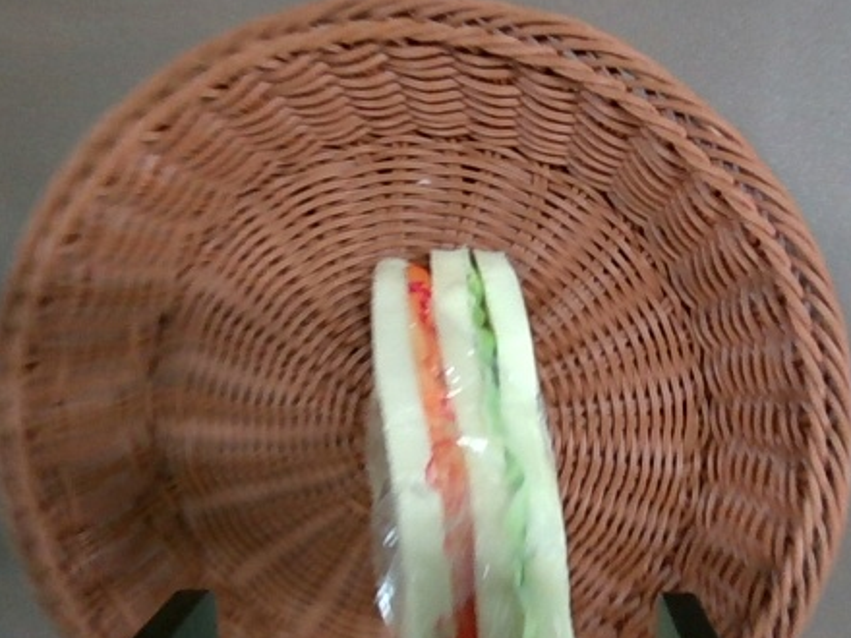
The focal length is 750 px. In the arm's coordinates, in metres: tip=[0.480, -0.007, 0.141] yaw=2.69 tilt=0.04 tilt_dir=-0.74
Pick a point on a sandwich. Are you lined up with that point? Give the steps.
Sandwich: at (469, 503)
Where the gripper would land: (459, 531)
Gap right in the picture: about 0.003 m
Gap up in the picture: about 0.006 m
Picture right, in the arm's axes = (cos(yaw), sin(yaw)) = (cos(2.69), sin(2.69)) = (-0.900, 0.436)
Picture up, in the arm's axes = (-sin(yaw), cos(yaw)) = (-0.436, -0.900)
Move = gap right * picture right + gap up * picture up = 0.003 * (-0.900, 0.436) + 0.006 * (-0.436, -0.900) = (-0.005, -0.004) m
Goal = tip + move = (0.480, -0.007) + (-0.005, -0.004) = (0.475, -0.011) m
Length of the move = sqrt((-0.005)^2 + (-0.004)^2) = 0.006 m
Lined up (within 0.02 m)? 0.006 < 0.02, so yes
